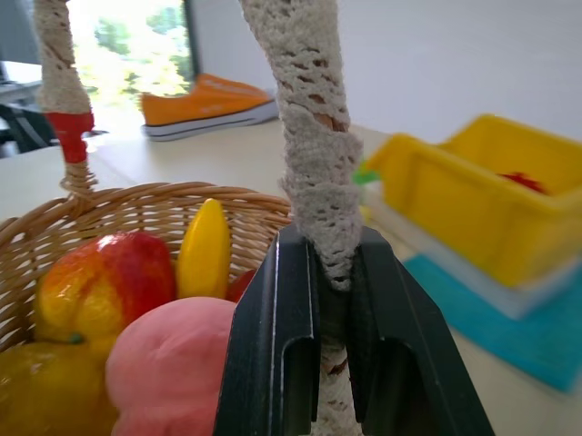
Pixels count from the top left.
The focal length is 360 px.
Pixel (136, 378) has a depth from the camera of 5.1 inches.
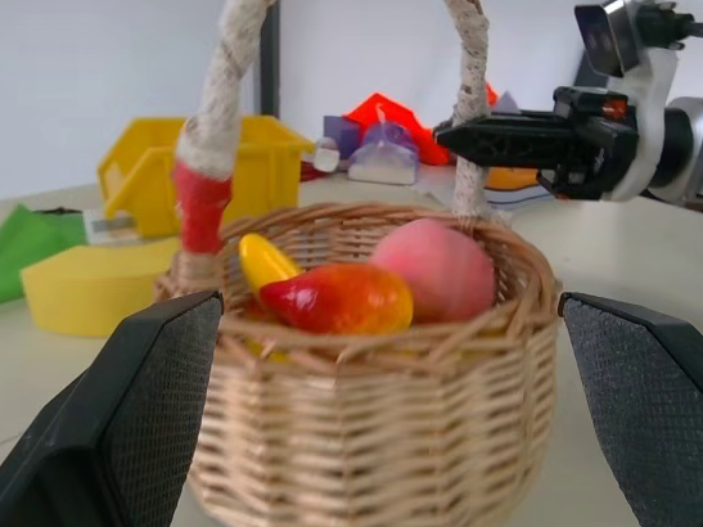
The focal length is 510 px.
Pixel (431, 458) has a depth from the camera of 7.1 inches.
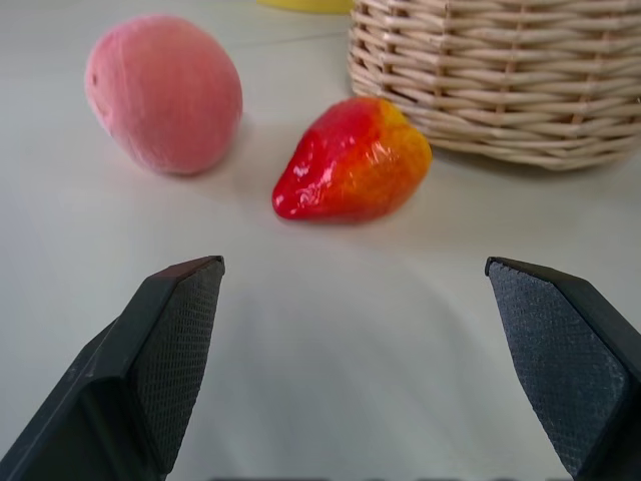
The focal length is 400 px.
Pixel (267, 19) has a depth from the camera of 14.4 inches.
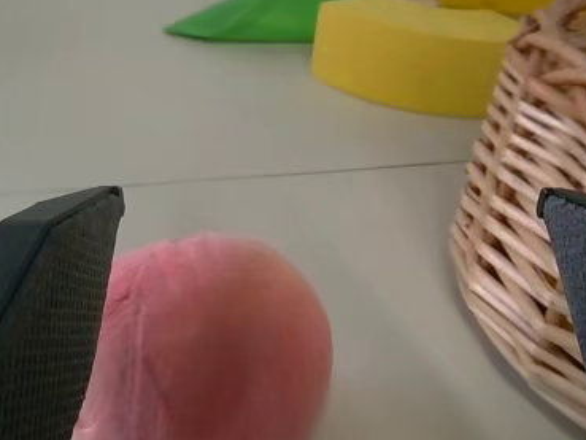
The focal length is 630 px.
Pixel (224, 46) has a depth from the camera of 16.5 inches.
